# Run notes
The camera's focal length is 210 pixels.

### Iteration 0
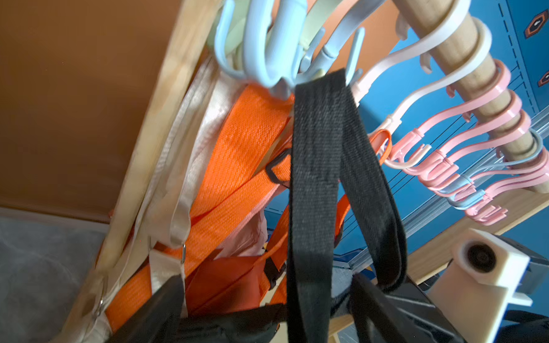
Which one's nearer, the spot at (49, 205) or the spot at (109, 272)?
the spot at (109, 272)

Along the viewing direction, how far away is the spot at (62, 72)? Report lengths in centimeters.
27.5 centimeters


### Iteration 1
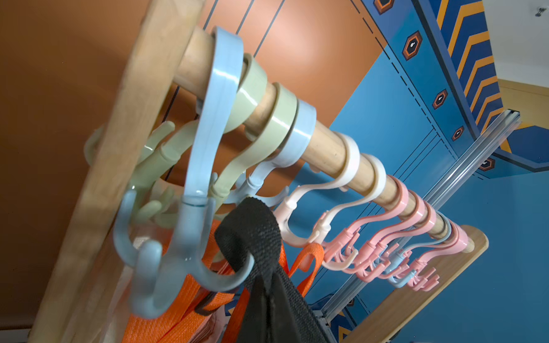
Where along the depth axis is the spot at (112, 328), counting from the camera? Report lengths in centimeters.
14.5 centimeters

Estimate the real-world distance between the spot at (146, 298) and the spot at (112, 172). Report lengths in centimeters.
5.6 centimeters

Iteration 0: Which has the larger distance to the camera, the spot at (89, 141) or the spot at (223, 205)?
the spot at (89, 141)

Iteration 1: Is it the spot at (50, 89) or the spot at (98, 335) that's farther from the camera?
the spot at (50, 89)

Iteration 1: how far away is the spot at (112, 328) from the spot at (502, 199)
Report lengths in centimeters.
94.9 centimeters

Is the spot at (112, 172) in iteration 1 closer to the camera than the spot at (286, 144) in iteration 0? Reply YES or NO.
YES

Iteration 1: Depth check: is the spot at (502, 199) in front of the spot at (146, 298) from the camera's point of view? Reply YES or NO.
NO

